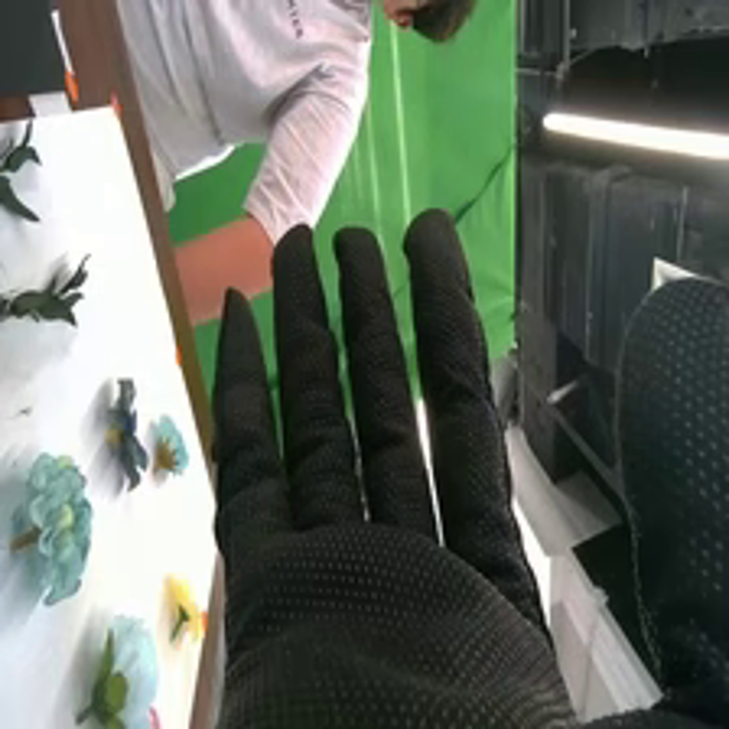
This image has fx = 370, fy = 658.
More than 200 cm between the camera and the spot at pixel (561, 629)?
A. Yes
B. No
A
More than 50 cm between the camera and the spot at pixel (401, 96)?
A. No
B. Yes
B
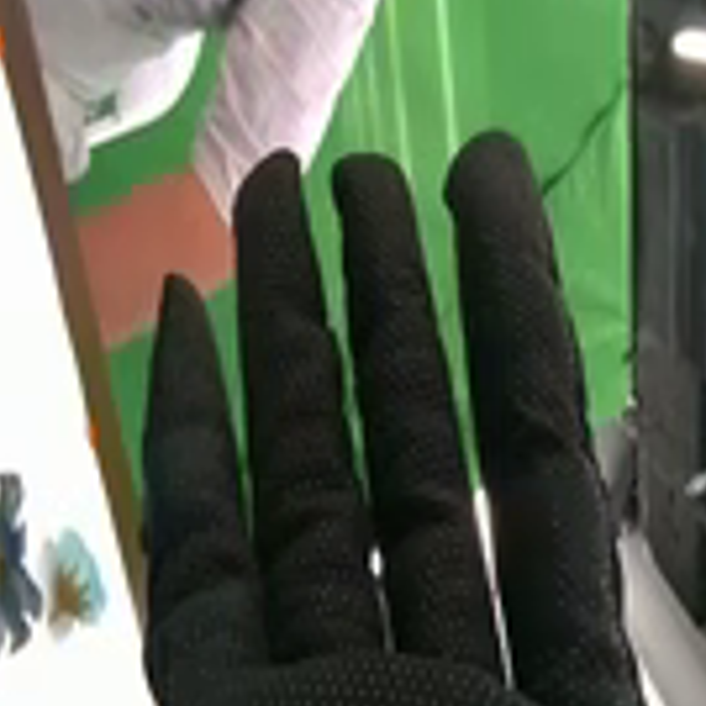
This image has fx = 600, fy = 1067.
More than 15 cm between the camera and the small light blue flower at (76, 576)?
A. No
B. Yes
B
More than 20 cm between the camera and the dark blue flower at (7, 561)?
A. Yes
B. No
A
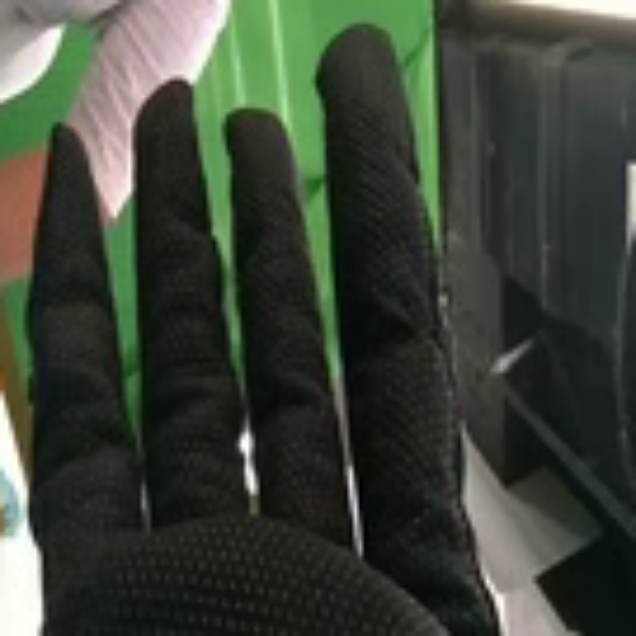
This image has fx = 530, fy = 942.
More than 170 cm between the camera and the spot at pixel (464, 318)?
A. No
B. Yes
B
More than 200 cm between the camera and the spot at pixel (501, 558)?
A. Yes
B. No
A
